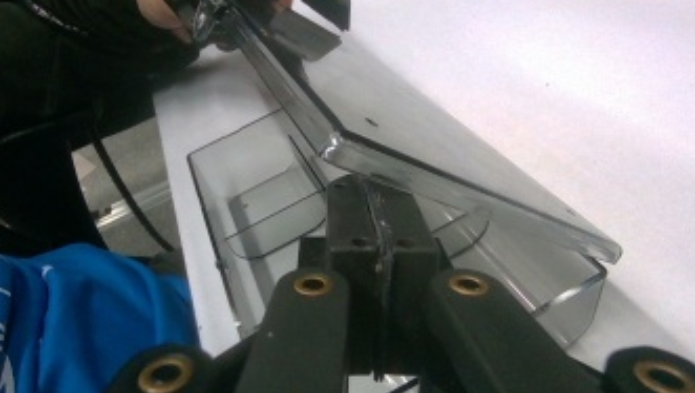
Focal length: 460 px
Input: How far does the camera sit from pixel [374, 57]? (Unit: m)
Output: 0.37 m
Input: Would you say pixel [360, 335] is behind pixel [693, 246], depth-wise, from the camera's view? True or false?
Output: False
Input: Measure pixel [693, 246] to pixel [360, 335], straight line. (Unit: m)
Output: 0.19 m
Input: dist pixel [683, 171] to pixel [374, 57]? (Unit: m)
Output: 0.22 m
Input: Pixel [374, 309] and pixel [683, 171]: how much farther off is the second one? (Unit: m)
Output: 0.15 m
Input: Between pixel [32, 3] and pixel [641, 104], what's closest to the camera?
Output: Pixel [641, 104]
